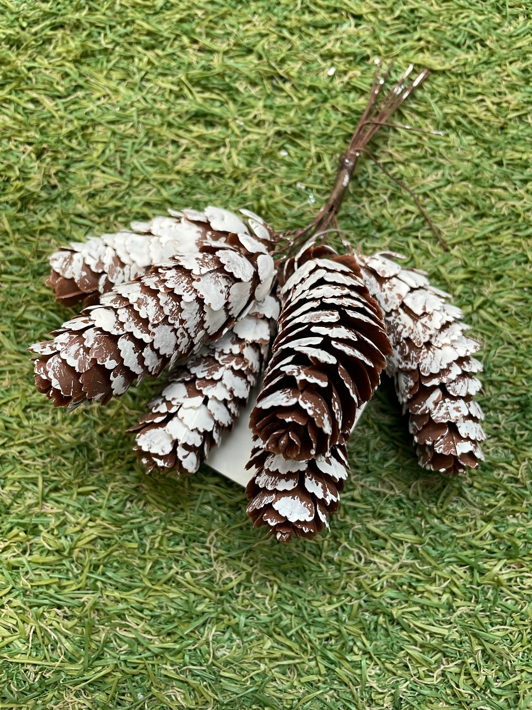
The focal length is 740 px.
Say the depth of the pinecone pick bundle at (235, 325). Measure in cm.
That's 22.6cm.
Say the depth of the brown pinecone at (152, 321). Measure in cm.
That's 20.5cm.
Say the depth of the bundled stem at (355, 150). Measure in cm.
That's 25.7cm.
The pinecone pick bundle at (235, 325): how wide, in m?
The pinecone pick bundle at (235, 325): about 0.136m.
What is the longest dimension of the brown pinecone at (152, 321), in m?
Best guess, 0.074m.
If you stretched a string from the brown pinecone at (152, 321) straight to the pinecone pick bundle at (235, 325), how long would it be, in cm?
I'd say 3.1cm.
